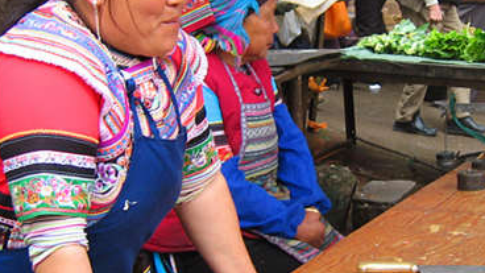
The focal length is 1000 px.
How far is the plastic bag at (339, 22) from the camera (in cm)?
846.9
